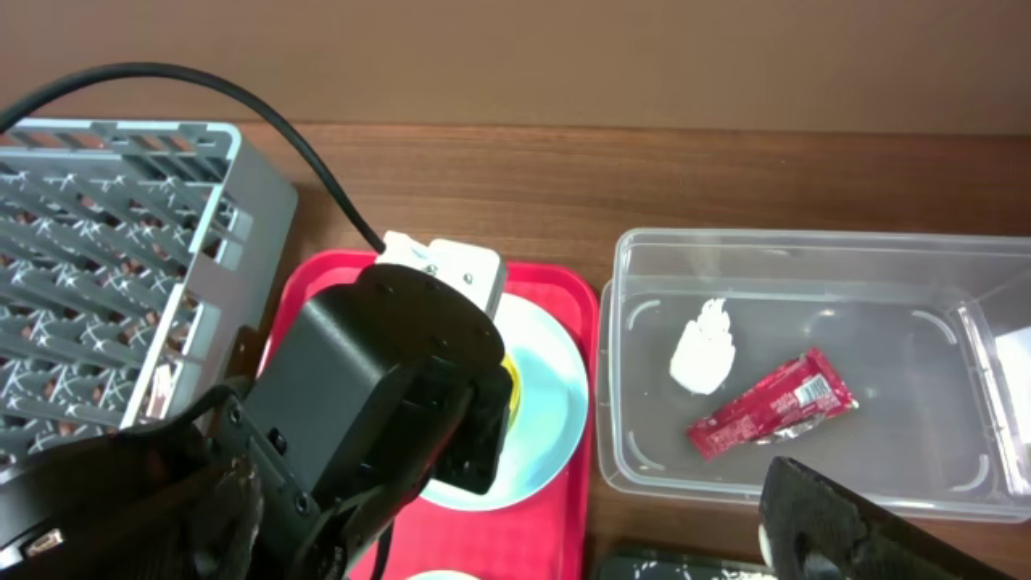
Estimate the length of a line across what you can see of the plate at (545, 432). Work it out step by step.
Physical span ≈ 16.4 cm
Edges: (483, 509), (558, 324)
Span in pixels = √((558 - 483)² + (509 - 324)²) = 200 px
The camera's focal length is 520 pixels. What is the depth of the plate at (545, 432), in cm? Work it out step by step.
Depth = focal length · physical span / span in pixels = 520 · 16.4 / 200 = 42.6 cm
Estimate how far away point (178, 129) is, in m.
0.490
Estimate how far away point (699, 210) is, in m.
0.515
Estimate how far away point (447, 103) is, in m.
0.559
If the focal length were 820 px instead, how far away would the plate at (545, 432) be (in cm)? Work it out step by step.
Depth = focal length · physical span / span in pixels = 820 · 16.4 / 200 = 67.2 cm
